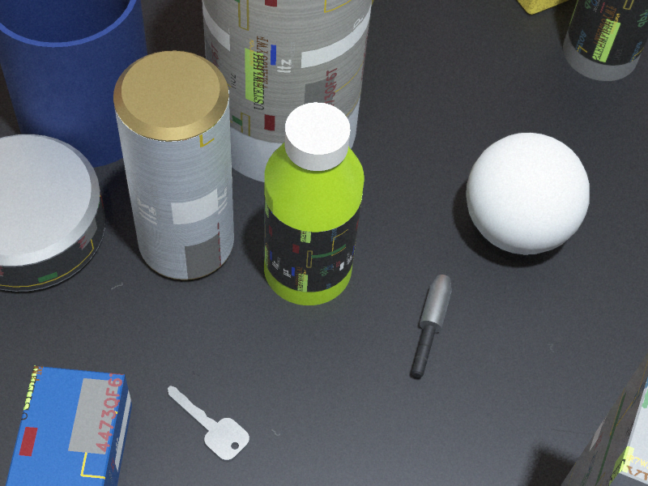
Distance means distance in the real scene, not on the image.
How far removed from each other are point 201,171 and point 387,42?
0.23 m

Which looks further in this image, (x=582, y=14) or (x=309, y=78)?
(x=582, y=14)

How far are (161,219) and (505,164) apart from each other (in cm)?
18.2

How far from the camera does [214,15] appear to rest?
56.7 centimetres

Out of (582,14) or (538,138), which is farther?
(582,14)

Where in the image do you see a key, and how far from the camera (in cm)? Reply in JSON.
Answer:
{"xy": [217, 432], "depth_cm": 57.4}

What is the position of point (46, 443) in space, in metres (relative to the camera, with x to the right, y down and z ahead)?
(-0.129, 0.093, 0.529)

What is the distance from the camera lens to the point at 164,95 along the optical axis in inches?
20.46

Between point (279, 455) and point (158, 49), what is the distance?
0.28 metres

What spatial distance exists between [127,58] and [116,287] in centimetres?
12.4

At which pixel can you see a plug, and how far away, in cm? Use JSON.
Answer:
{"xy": [432, 320], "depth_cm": 60.4}

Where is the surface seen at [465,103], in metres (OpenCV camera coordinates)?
(0.087, -0.086, 0.698)

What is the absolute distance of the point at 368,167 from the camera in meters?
0.67

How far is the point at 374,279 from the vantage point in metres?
0.63

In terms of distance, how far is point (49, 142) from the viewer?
24.57 inches

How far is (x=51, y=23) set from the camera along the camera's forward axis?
25.98 inches

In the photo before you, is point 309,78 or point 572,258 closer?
point 309,78

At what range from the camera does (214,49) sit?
0.59m

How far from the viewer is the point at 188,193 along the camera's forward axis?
1.803 feet
